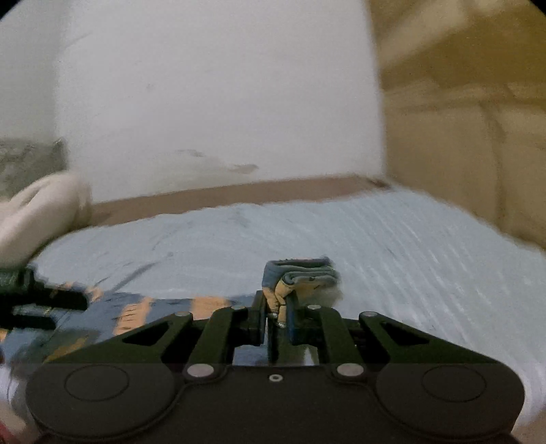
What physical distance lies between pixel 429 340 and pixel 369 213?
476 mm

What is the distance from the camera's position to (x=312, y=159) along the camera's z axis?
1400mm

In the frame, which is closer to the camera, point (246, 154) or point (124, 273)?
point (124, 273)

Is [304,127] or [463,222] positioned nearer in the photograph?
[463,222]

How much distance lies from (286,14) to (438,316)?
1.619 meters

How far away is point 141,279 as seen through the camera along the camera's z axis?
1.196 feet

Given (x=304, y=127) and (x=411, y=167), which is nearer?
(x=411, y=167)

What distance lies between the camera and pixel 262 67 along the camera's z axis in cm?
121.8

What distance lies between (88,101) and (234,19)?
3.810ft

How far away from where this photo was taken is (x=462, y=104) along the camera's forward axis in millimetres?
535

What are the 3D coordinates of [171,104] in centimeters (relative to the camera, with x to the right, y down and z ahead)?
(-63.8, -78.2, 130.8)

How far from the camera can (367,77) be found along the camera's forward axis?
3.910 ft

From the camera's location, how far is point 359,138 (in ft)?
4.370

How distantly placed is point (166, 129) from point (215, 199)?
0.660m

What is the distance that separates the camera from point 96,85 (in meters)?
1.233

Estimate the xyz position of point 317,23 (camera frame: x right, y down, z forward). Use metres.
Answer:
(0.237, -1.221, 1.089)

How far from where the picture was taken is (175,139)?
4.560 feet
